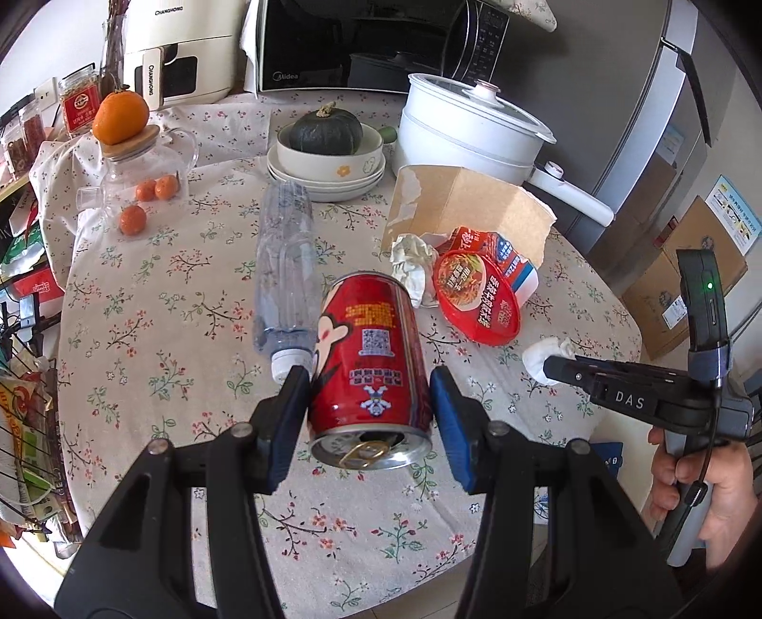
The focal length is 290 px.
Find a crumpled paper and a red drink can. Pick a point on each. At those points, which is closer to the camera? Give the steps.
Crumpled paper: at (412, 267), depth ≈ 26.7 cm
Red drink can: at (369, 362), depth ≈ 10.3 cm
Depths: 10.3 < 26.7
Answer: red drink can
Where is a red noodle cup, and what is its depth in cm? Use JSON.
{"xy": [481, 298], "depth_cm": 29.3}
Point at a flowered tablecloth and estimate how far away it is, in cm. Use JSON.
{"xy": [191, 334], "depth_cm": 23.7}
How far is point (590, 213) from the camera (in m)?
0.400
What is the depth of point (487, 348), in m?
0.284
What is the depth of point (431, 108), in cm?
31.6
